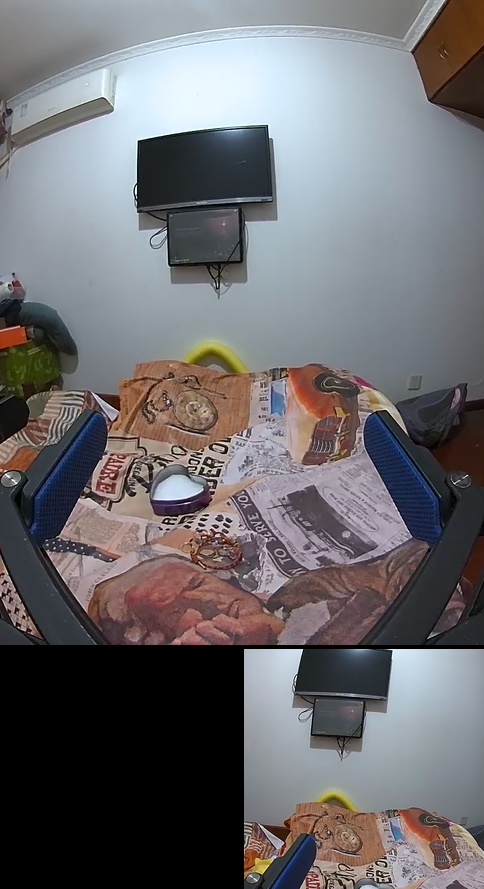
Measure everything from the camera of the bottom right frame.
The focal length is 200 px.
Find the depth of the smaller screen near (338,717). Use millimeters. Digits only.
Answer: 1474
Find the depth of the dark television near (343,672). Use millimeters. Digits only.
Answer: 1427
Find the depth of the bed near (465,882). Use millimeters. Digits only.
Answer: 428
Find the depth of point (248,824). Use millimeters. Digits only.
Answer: 989
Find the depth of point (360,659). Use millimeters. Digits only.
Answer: 1422
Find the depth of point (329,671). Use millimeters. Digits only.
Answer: 1419
